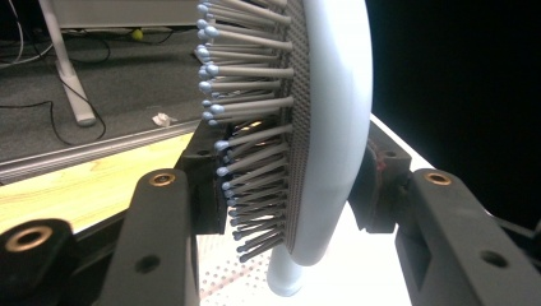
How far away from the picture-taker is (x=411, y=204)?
7.7cm

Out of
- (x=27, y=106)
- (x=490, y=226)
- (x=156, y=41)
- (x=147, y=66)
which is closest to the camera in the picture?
(x=490, y=226)

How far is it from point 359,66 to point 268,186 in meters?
0.047

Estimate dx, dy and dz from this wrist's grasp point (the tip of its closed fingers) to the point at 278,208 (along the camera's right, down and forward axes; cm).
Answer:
(-0.2, 2.4, -1.2)

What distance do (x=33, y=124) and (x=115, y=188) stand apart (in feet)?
3.662

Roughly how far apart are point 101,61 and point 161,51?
0.345m

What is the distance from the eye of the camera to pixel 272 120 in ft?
0.294

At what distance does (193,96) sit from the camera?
1.484 metres

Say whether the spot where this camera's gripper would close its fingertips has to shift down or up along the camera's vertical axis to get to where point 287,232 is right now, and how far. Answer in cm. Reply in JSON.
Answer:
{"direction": "down", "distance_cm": 3.3}

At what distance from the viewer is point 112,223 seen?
0.070m

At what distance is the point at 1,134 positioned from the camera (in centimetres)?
105.3

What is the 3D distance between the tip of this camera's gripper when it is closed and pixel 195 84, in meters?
1.558

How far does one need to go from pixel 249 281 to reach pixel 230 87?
24.5 centimetres

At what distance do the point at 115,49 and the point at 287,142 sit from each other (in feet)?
6.096

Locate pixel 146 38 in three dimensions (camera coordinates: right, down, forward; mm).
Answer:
(-789, -725, 1741)

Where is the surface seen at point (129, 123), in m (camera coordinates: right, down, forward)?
(-0.639, -0.137, 1.247)

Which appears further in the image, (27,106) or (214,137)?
(27,106)

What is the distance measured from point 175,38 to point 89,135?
976 millimetres

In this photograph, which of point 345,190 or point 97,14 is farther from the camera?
point 97,14

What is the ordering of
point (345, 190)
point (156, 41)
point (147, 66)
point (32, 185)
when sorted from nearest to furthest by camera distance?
point (345, 190) → point (32, 185) → point (147, 66) → point (156, 41)

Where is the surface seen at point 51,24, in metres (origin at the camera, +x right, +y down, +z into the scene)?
(-0.921, -0.541, 1.155)

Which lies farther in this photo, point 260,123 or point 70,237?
point 260,123

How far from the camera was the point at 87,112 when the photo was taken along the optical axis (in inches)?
46.63

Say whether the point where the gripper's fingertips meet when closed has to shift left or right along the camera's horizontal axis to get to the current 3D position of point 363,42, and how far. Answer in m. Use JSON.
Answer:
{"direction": "right", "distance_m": 0.017}

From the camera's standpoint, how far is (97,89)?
1.333m

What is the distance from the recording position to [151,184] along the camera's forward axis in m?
0.074

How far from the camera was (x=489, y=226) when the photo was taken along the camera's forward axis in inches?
2.36
